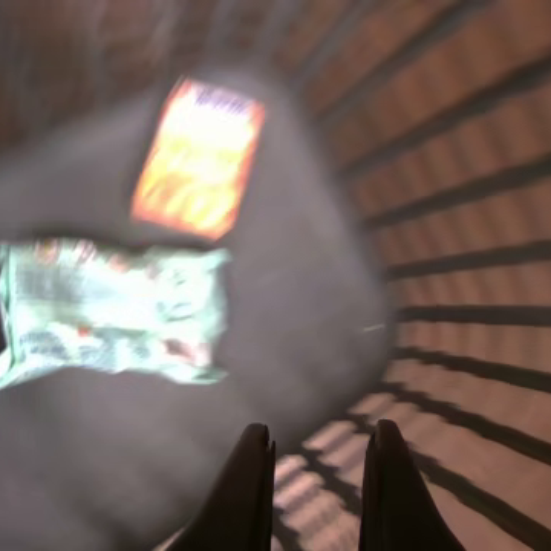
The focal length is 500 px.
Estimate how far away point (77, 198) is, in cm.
29.2
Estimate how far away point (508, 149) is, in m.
0.198
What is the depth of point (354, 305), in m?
0.341
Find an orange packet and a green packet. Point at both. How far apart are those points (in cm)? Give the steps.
Orange packet: pixel (205, 140), depth ≈ 29.5 cm
Green packet: pixel (110, 311), depth ≈ 27.6 cm
Difference across the image ≈ 11.2 cm
Depth difference = 29.5 − 27.6 = 1.9 cm
Distance = √(difference across the image² + depth difference²) = √(11.2² + 1.9²) = 11.4 cm
